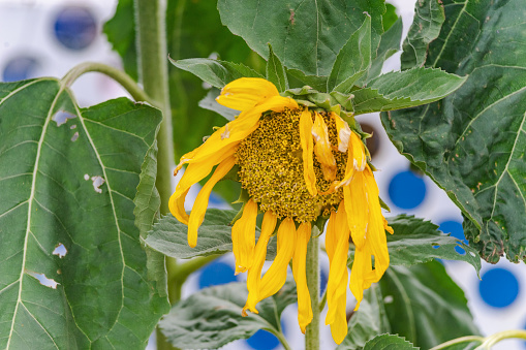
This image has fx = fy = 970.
Q: What's the distance between point x=242, y=11 and the drooping petal at x=338, y=264? In mm, please. Roughly is fine. Don't use digits.
A: two hundred twenty-nine millimetres
Q: The sunflower center disc — depth? In mm, please. Roughly is fine. Don't use digits.
A: seven hundred eighteen millimetres
Q: In this picture, how far from the camera is the wilting sunflower at x=291, y=195? In mm, please. Roughly is fine. Don't use digits.
A: seven hundred twenty-three millimetres
Q: camera distance: point x=442, y=27 less than the drooping petal at x=338, y=264? True or false?
A: false
Q: what is distance of point x=52, y=83 to the camera
In mm, please. Roughly is fine. Don't use digits.
A: nine hundred fifty-two millimetres
Q: Can you measure the wilting sunflower at x=291, y=195 to the sunflower center disc at x=286, y=168? In mm, please. Roughly is fine. Don't use digits.
A: twenty-one millimetres
Q: Find the distance between point x=499, y=29 and the camera. In mm, please. Roughly is fine. Don't use digits.
A: eight hundred five millimetres
Q: Estimate how far from the lens point x=242, y=11 is. In mm, please. Roughly is fine. Don't use digits.
A: seven hundred ninety-six millimetres
